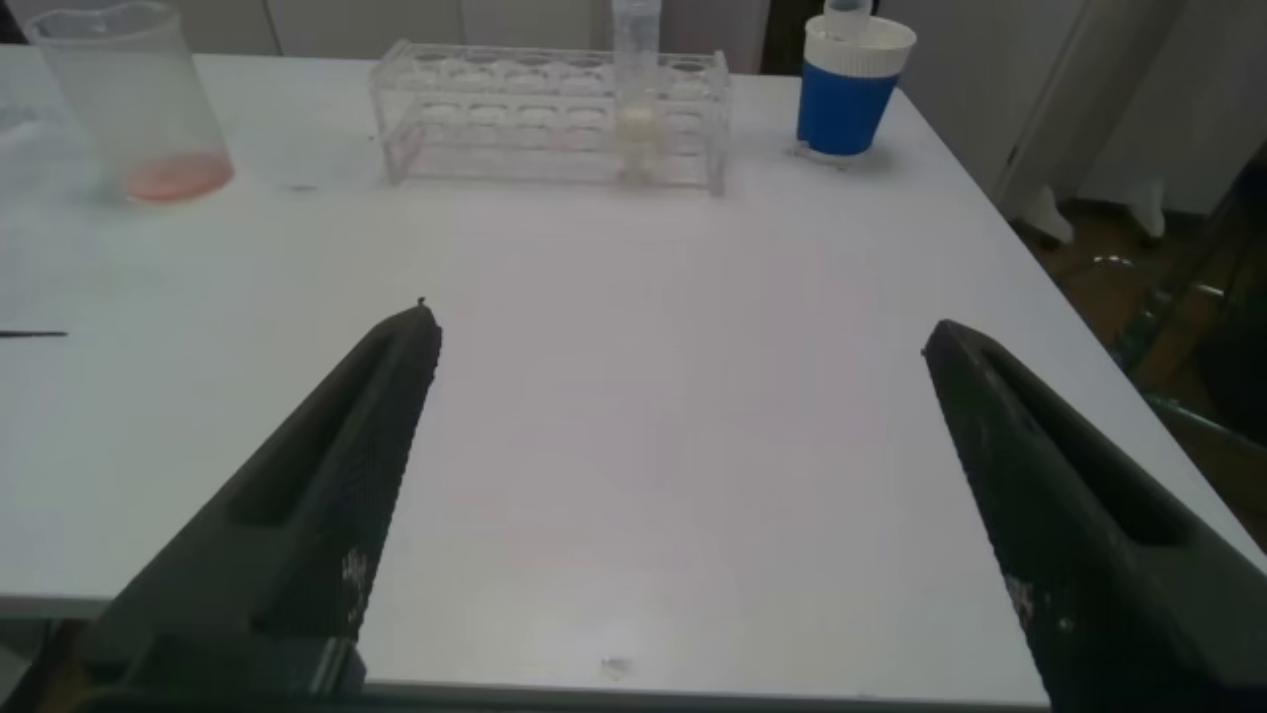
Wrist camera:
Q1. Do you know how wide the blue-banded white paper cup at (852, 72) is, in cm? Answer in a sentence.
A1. Width-wise, the blue-banded white paper cup at (852, 72) comes in at 6.2 centimeters.

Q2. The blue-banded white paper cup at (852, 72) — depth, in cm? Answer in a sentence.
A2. Looking through the camera, the blue-banded white paper cup at (852, 72) is about 44.7 centimeters away.

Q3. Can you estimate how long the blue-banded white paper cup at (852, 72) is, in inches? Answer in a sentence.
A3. A ruler laid along the blue-banded white paper cup at (852, 72) would read about 3.4 inches.

